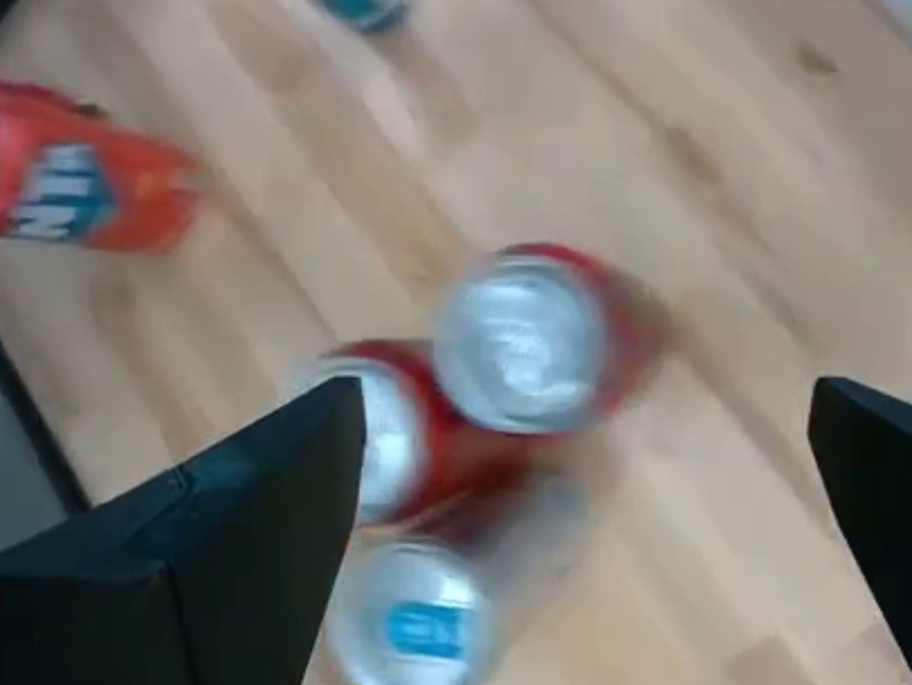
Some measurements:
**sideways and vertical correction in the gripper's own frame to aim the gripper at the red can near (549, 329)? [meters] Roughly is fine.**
Go 0.01 m left and 0.03 m down.

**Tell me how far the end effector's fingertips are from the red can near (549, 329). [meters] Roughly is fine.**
0.11 m, roughly.

